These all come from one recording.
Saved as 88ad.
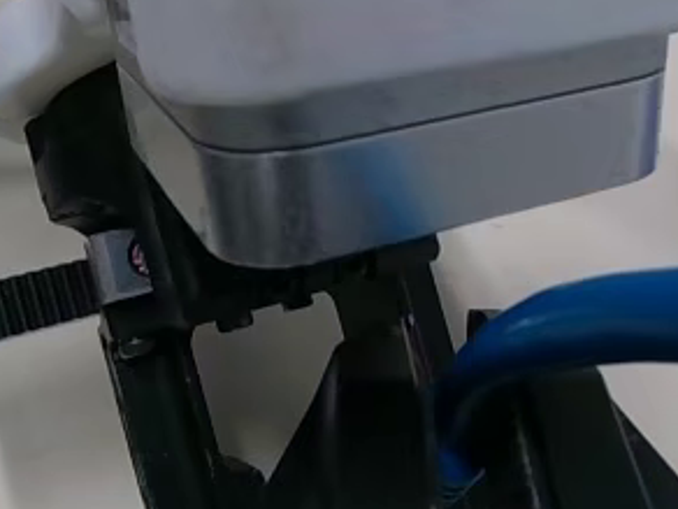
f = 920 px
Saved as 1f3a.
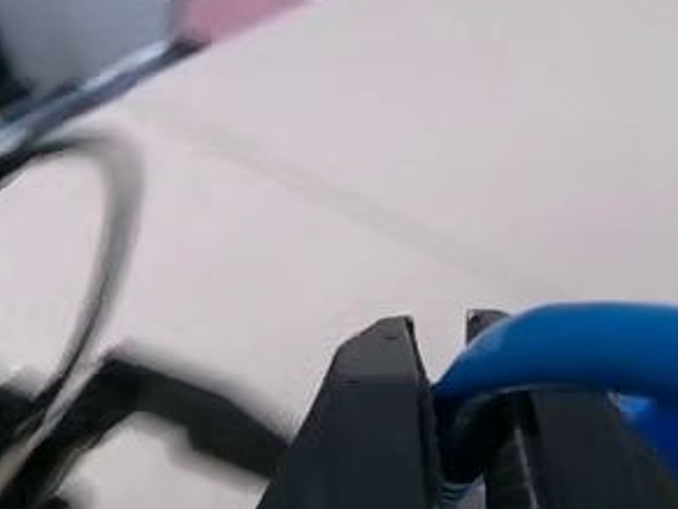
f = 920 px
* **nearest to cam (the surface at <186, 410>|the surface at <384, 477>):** surface at <384, 477>
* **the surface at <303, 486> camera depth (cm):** 7
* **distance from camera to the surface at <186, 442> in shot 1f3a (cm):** 23
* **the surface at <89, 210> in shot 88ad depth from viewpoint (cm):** 13
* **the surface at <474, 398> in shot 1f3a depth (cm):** 8
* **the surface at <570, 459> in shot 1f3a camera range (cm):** 7
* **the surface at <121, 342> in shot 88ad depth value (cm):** 13
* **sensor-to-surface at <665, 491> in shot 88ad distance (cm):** 7
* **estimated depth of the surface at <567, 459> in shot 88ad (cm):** 7
